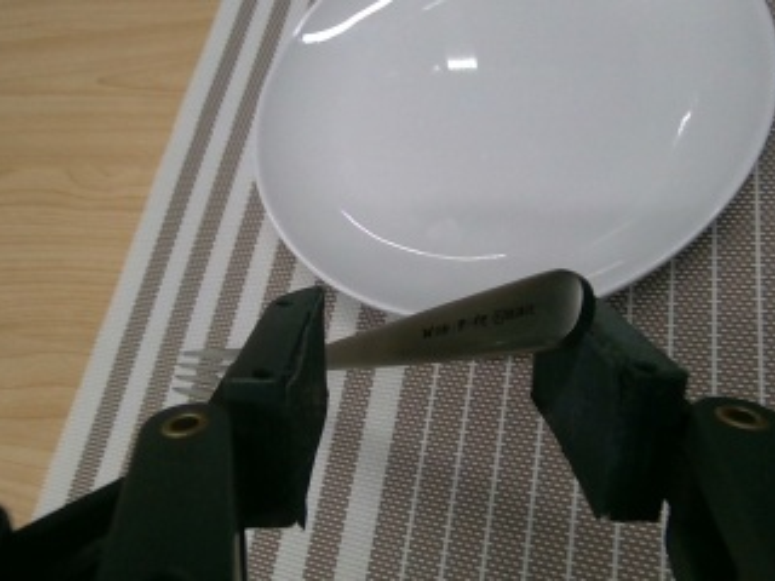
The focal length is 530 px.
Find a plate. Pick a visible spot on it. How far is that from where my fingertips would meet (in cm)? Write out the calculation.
Where the fingertips would meet: at (430, 320), depth ~ 11.2 cm
Plate: at (502, 139), depth ~ 21.6 cm
Ahead = object depth - fingertip depth = 21.6 - 11.2 = 10.4 cm
Right of the fingertips ~ 3.8 cm
Down from the fingertips ~ -6.8 cm
Straight-line distance = sqrt(ahead**2 + right**2 + down**2) = sqrt(10.4**2 + 3.8**2 + (-6.8)**2) = 13.0 cm
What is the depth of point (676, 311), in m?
0.178
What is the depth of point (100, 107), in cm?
30.3
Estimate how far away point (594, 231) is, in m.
0.190
